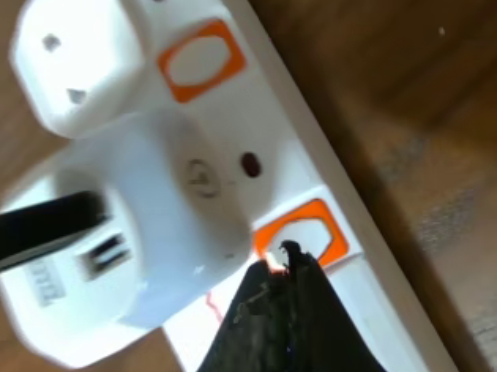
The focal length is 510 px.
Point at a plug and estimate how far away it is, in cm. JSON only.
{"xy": [90, 295], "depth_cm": 11.9}
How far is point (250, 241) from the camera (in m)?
0.123
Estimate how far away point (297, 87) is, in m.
0.155
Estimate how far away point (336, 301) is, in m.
0.077
